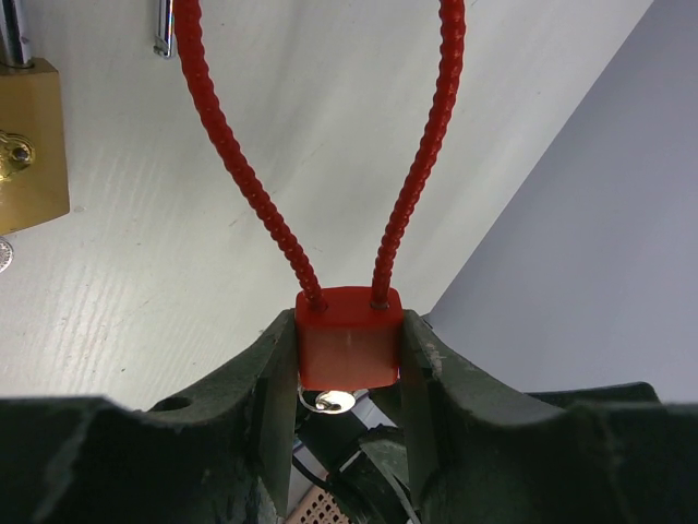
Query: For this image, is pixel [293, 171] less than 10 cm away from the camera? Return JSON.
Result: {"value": false}
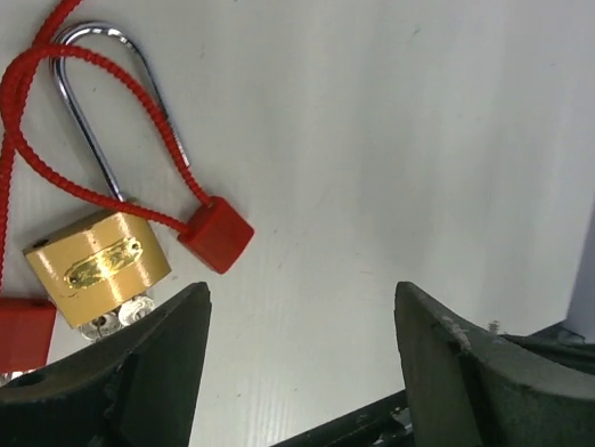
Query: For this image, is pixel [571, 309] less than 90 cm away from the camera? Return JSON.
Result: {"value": true}
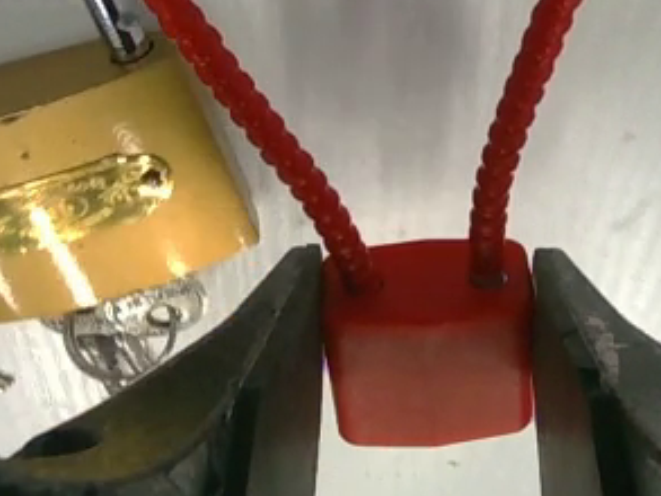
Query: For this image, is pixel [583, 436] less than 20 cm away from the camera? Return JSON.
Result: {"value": true}
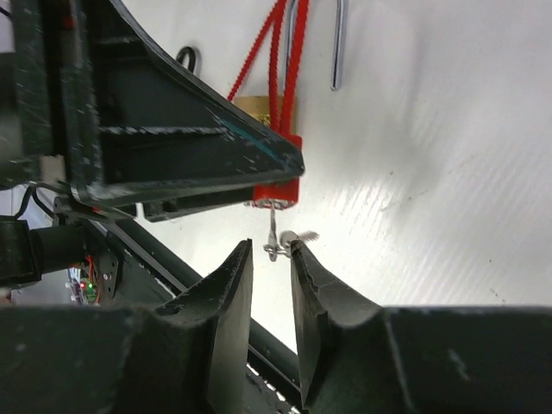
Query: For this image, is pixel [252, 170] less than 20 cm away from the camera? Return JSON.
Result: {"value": true}
